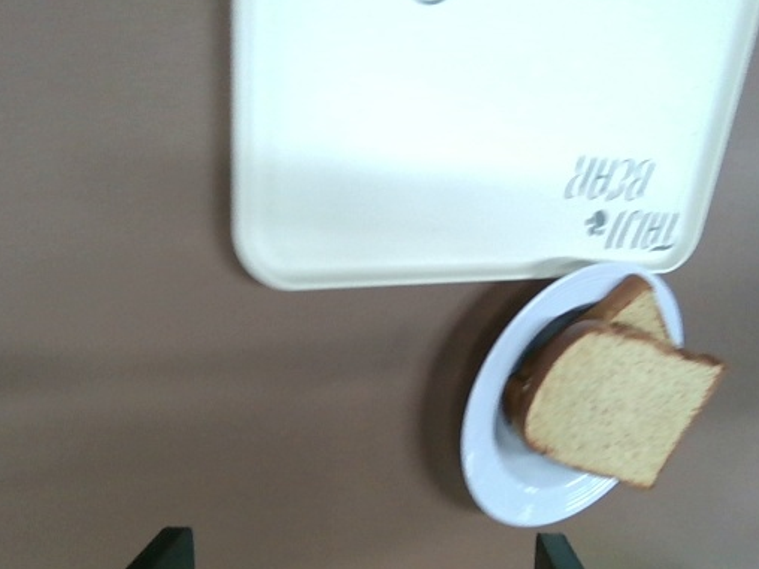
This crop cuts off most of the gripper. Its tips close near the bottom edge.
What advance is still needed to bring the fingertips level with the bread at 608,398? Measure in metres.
About 0.24 m along the axis.
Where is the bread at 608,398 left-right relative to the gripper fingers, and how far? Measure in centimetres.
About 15 cm right, I think.
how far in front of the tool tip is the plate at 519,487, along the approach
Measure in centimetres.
Around 29 cm forward.
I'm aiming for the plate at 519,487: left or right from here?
Right!
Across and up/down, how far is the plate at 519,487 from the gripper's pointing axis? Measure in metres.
The gripper should go 0.10 m right and 0.07 m down.
